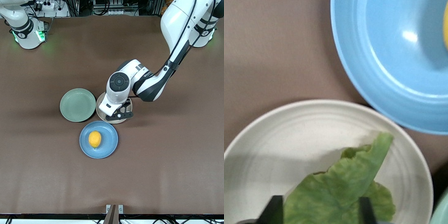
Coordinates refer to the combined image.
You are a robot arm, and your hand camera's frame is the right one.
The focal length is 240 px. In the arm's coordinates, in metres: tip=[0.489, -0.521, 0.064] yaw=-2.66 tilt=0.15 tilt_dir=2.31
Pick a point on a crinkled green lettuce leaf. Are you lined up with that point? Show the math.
Crinkled green lettuce leaf: pixel (337, 206)
Going straight down, the gripper lands at: (321, 180)
Offset right in the image: about 0.013 m
Offset up in the image: about -0.026 m
Image right, in the arm's axes = (cos(yaw), sin(yaw)) = (cos(-2.66), sin(-2.66)) = (-0.886, -0.463)
Image up, in the arm's axes = (-sin(yaw), cos(yaw)) = (0.463, -0.886)
Move = offset right * image right + offset up * image up = 0.013 * (-0.886, -0.463) + (-0.026) * (0.463, -0.886) = (-0.024, 0.017) m
Goal = tip + move = (0.489, -0.521) + (-0.024, 0.017) = (0.465, -0.504) m
Distance to move = sqrt((-0.024)^2 + 0.017^2) = 0.029 m
Lined up (within 0.02 m)? 0.029 >= 0.02, so no
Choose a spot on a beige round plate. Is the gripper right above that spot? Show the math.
Beige round plate: pixel (259, 154)
Going straight down, the gripper lands at: (321, 180)
Offset right in the image: about -0.055 m
Offset up in the image: about 0.027 m
Image right, in the arm's axes = (cos(yaw), sin(yaw)) = (cos(-2.66), sin(-2.66)) = (-0.886, -0.463)
Image up, in the arm's axes = (-sin(yaw), cos(yaw)) = (0.463, -0.886)
Move = offset right * image right + offset up * image up = -0.055 * (-0.886, -0.463) + 0.027 * (0.463, -0.886) = (0.061, 0.002) m
Goal = tip + move = (0.489, -0.521) + (0.061, 0.002) = (0.550, -0.519) m
Distance to move = sqrt(0.061^2 + 0.002^2) = 0.061 m
Lined up (within 0.02 m)? 0.061 >= 0.02, so no
